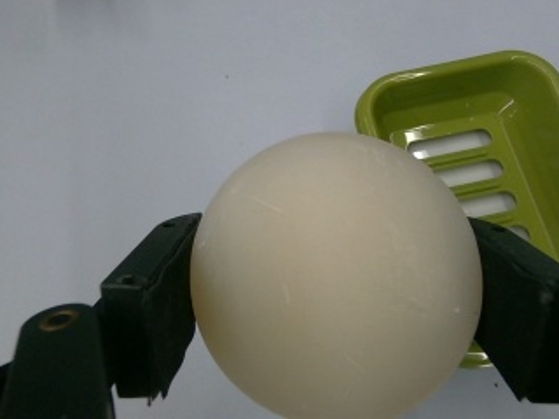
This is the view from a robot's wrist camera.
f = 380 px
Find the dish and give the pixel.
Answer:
531,131
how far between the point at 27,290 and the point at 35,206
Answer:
Approximately 0.046 metres
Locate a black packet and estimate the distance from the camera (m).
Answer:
I'd need a view that shows the black packet, and this one doesn't.
